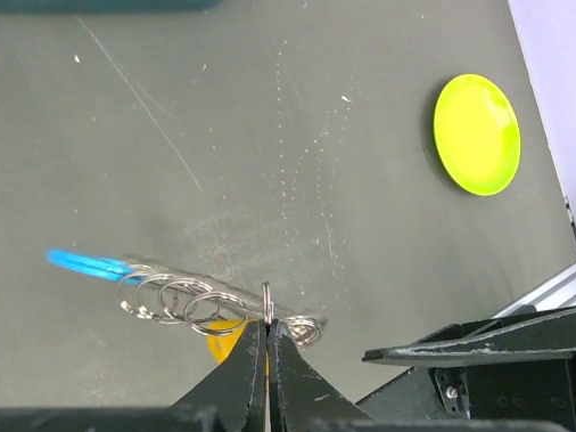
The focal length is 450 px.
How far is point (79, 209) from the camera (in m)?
0.371
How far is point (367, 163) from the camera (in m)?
0.497
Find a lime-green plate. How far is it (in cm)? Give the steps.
Pixel: (476, 122)
Opposite edges: (457, 76), (496, 193)
Size in pixels = sqrt((496 - 457)**2 + (193 - 76)**2) = 123 px
True size ~ 15.3 cm
Depth = focal length * true size / size in pixels = 450 * 15.3 / 123 = 56.0 cm
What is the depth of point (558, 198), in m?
0.638
